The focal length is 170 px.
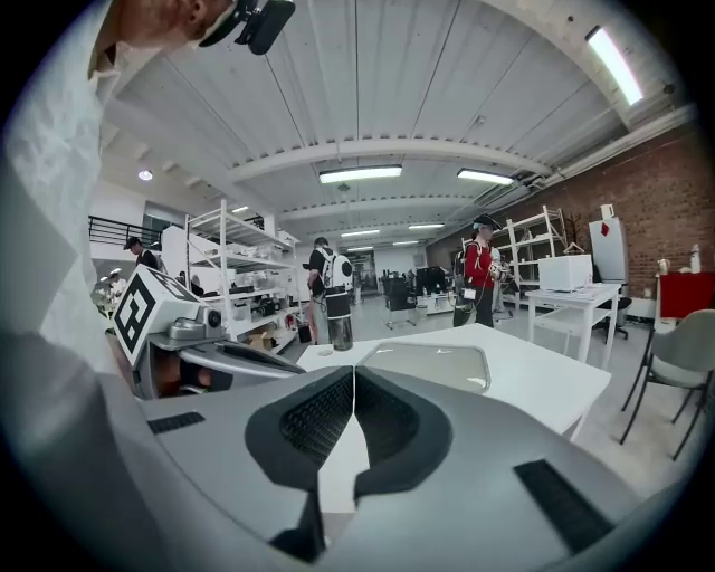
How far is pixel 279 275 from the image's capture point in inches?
101.24

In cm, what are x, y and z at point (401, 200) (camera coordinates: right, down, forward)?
(110.6, -207.4, 386.0)

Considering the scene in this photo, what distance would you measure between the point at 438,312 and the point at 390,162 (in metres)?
3.318

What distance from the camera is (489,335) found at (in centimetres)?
55.2

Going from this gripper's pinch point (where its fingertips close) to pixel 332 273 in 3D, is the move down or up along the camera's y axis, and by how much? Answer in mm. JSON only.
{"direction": "up", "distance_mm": 174}

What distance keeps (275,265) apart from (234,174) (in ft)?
5.110

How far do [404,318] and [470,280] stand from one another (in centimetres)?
235.8

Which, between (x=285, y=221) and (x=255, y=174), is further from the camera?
(x=285, y=221)

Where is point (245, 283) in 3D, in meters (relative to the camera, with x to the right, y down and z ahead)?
(-1.592, -0.014, 2.153)

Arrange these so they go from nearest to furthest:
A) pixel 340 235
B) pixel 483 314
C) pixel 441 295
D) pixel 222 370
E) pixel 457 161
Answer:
pixel 222 370 → pixel 483 314 → pixel 457 161 → pixel 441 295 → pixel 340 235

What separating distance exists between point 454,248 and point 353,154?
190.96 inches

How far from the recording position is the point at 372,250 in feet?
16.907

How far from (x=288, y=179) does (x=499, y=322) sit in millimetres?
4552

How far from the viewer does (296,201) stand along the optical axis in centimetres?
346.1

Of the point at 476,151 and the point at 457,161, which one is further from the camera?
the point at 457,161

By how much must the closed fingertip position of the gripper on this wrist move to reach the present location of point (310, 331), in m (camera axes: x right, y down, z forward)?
(-0.883, 0.841, 2.969)

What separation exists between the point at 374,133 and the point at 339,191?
1.648 meters

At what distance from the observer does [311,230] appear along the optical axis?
5.040 metres

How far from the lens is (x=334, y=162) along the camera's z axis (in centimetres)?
234.6

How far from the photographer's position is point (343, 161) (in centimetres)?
233.5

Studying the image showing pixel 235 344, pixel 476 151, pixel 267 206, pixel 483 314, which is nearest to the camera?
pixel 235 344

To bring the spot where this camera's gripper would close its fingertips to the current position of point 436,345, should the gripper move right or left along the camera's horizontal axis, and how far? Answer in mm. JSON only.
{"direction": "right", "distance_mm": 293}

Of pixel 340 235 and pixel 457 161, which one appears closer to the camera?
pixel 457 161

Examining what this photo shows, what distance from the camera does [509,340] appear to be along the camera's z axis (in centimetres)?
47.1

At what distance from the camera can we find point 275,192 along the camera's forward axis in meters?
2.929

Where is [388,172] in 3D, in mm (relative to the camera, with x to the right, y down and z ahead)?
(455, -1626, 2177)

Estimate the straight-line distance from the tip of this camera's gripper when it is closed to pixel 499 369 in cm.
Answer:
48.3
